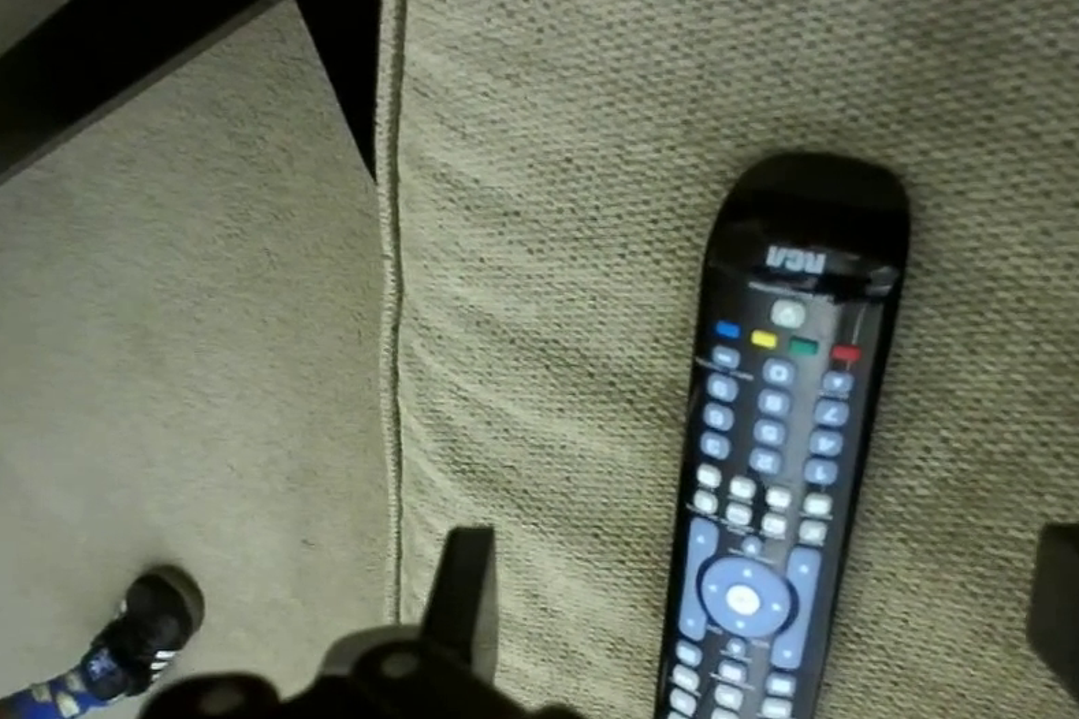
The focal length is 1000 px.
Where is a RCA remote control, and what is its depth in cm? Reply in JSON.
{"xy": [804, 252], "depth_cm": 21.6}
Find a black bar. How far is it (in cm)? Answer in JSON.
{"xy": [123, 33], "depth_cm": 75.7}
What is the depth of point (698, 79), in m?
0.235
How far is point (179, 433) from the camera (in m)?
1.004
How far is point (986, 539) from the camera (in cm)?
24.9
